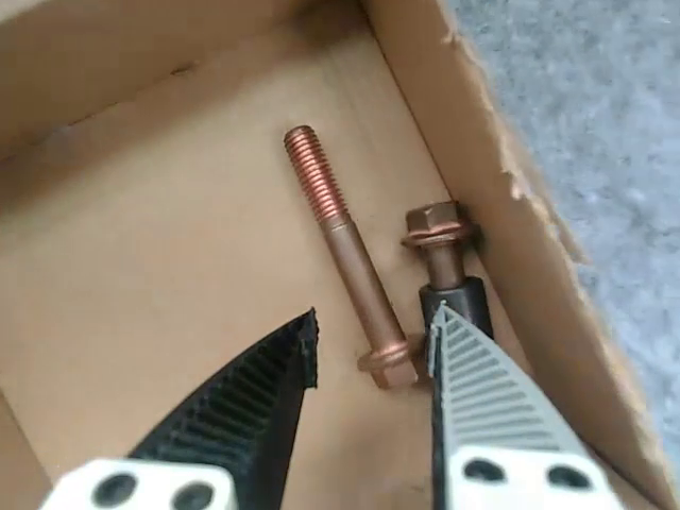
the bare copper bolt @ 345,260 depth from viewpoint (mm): 139
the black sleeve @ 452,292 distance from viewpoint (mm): 130
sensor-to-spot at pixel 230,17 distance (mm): 131
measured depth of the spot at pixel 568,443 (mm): 79
